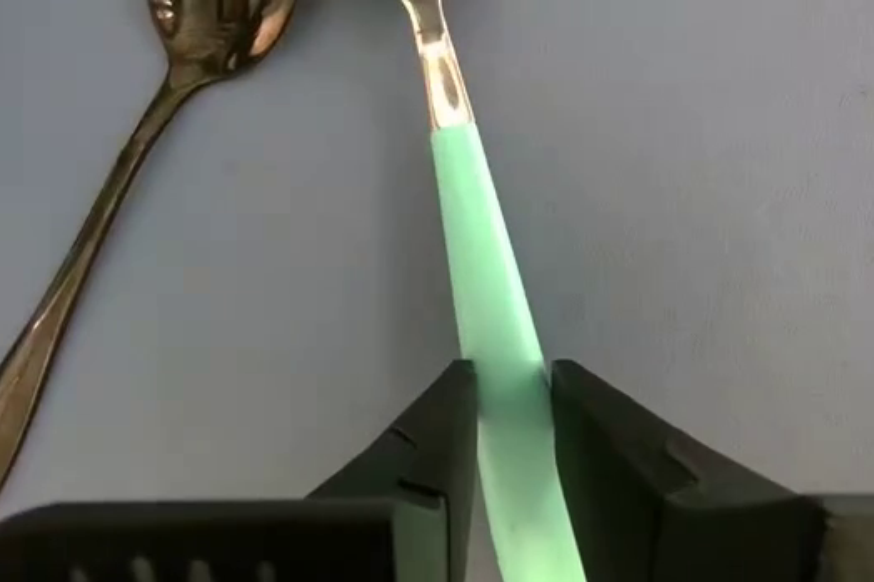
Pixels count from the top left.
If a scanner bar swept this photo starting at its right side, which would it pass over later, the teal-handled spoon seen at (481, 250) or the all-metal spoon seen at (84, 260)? the all-metal spoon
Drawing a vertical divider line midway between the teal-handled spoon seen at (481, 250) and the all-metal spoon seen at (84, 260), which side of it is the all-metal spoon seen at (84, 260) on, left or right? left
